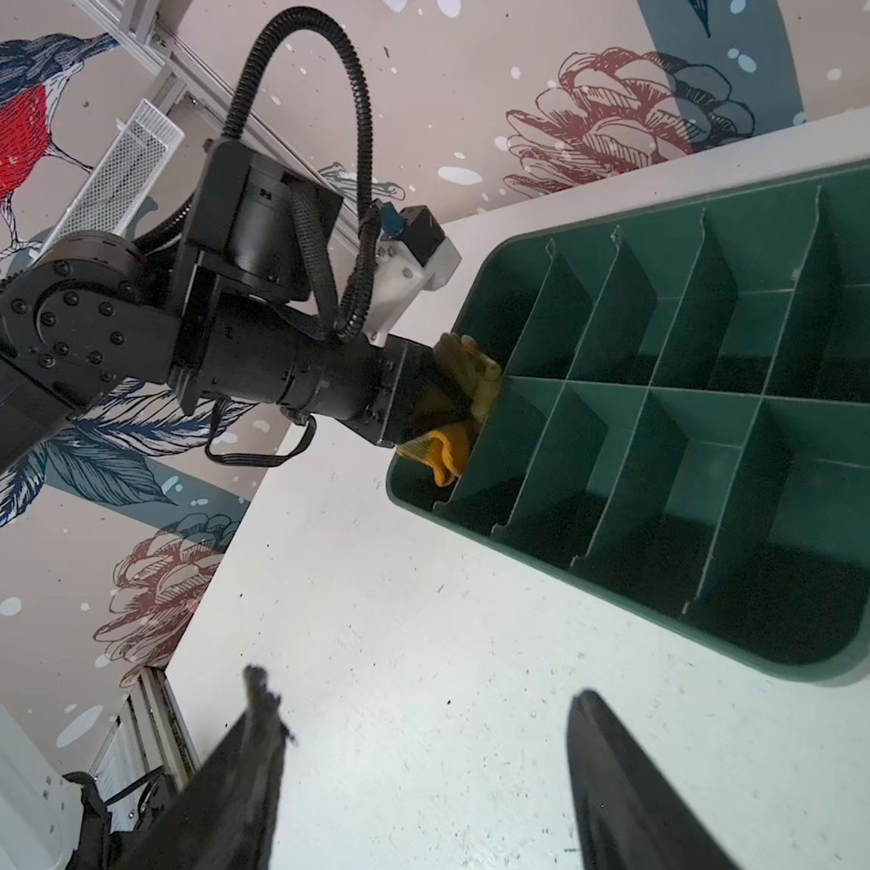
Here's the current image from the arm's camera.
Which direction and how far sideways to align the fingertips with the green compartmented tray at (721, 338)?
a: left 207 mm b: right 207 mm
b

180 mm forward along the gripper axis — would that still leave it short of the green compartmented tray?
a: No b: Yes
b

